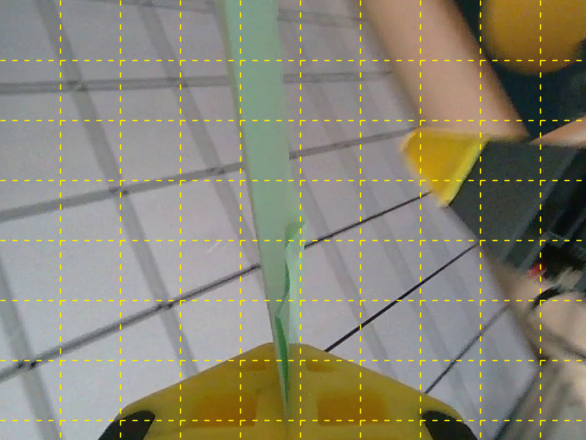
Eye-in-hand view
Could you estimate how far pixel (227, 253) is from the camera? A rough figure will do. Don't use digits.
Three hundred eighty-six millimetres.

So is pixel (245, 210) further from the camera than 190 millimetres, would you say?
Yes.

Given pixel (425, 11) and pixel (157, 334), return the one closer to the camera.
Pixel (157, 334).

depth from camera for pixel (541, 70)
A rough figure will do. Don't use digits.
Six hundred thirteen millimetres.

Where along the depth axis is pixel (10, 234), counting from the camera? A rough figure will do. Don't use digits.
Two hundred eighty-two millimetres.

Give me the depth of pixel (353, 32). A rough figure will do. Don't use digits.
Six hundred seventy-one millimetres.

